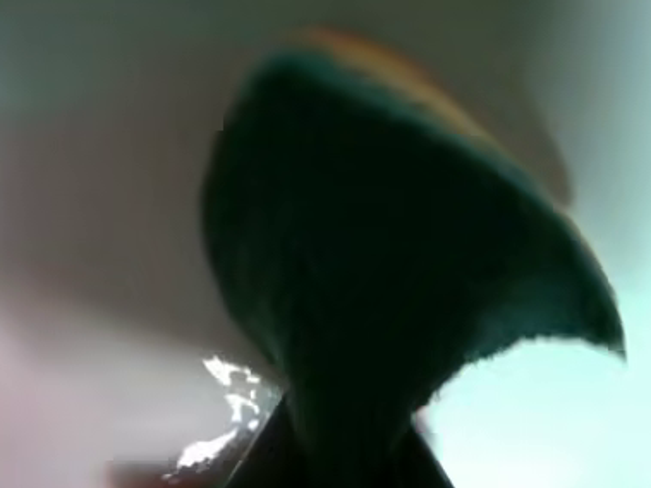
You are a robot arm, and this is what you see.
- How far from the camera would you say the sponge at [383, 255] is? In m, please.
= 0.083
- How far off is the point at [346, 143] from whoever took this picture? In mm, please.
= 82
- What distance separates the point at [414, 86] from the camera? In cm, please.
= 8.2
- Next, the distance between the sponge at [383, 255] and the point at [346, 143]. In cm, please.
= 1.7
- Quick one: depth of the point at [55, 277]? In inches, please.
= 3.5
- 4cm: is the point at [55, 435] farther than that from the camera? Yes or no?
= yes
